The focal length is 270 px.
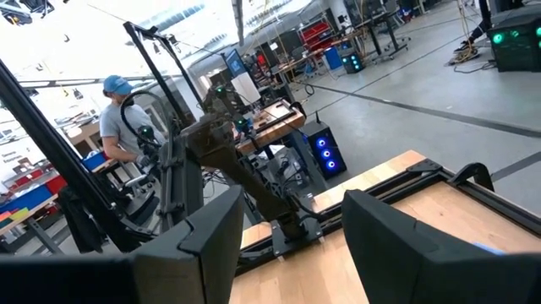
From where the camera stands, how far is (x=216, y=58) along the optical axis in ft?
16.41

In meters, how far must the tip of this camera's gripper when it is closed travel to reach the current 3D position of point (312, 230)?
0.58

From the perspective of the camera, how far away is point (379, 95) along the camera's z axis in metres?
4.05

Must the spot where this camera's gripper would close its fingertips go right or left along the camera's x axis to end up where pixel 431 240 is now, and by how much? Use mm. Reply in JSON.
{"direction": "right", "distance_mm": 27}

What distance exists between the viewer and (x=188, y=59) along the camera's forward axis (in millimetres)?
4865

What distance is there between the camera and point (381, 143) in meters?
2.71

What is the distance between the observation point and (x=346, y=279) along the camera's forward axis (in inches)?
20.17

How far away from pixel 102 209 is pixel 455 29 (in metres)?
5.85

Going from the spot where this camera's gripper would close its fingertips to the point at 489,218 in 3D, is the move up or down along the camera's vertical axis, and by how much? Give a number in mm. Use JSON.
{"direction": "down", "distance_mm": 103}

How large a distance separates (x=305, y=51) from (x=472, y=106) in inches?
131.56

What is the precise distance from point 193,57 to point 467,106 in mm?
4157

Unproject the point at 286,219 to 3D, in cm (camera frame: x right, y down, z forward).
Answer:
(4.1, 16.3, 63.8)

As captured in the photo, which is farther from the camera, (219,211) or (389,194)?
(389,194)

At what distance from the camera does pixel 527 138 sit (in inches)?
72.48

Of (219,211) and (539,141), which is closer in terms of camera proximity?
(219,211)

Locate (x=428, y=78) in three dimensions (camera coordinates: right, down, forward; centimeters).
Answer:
(217.1, -96.9, 372.3)

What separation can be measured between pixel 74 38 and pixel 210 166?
440.6cm

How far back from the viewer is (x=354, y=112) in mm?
3900

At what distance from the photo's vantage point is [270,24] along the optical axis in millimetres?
4955

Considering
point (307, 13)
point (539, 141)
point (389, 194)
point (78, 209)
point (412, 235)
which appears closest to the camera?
point (412, 235)

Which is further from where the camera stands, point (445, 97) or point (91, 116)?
point (91, 116)

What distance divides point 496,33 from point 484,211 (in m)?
3.23

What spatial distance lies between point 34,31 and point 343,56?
16.222ft

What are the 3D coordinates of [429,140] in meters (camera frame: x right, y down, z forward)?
(1.401, -0.080, 2.379)

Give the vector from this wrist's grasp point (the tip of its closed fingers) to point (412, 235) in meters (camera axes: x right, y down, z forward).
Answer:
(0.024, 0.002, -0.043)

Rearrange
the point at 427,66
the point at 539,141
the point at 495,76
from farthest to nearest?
the point at 427,66 > the point at 495,76 > the point at 539,141

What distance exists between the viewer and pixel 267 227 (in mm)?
787
